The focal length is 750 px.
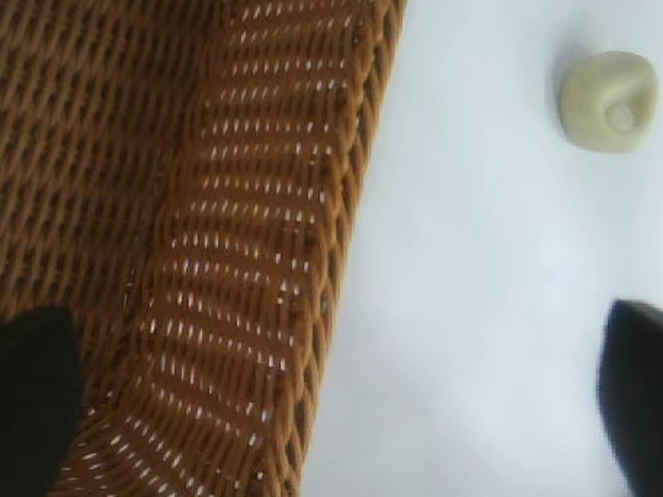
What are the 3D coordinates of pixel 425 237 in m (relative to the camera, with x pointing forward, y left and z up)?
(0.401, -0.050, 0.006)

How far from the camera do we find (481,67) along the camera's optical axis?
415mm

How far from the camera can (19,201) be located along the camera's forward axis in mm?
267

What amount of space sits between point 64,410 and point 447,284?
31.2 centimetres

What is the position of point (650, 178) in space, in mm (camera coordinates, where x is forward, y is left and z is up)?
(529, -227, 50)

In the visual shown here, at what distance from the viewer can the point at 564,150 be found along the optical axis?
1.531ft

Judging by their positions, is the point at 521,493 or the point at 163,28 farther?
the point at 521,493

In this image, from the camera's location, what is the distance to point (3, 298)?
0.873 feet

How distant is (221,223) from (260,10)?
0.083 meters

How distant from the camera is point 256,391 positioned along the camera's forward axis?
0.250 m

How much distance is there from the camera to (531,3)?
43.5 cm

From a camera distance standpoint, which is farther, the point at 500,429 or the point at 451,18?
the point at 500,429

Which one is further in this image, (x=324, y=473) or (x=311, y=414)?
(x=324, y=473)

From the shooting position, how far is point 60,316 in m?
0.119

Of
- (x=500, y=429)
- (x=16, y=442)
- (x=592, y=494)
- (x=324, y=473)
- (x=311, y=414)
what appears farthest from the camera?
(x=592, y=494)

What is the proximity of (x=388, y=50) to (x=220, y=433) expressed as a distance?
14.1 centimetres

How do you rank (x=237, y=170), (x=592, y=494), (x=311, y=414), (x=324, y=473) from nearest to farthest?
(x=311, y=414) < (x=237, y=170) < (x=324, y=473) < (x=592, y=494)

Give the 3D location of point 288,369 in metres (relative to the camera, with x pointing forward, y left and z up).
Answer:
(0.242, 0.014, -0.038)

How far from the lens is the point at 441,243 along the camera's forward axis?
409mm

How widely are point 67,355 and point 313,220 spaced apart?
135mm

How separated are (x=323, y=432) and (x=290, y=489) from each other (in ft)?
0.433

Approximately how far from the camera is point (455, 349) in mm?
424

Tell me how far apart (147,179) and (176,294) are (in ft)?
0.150
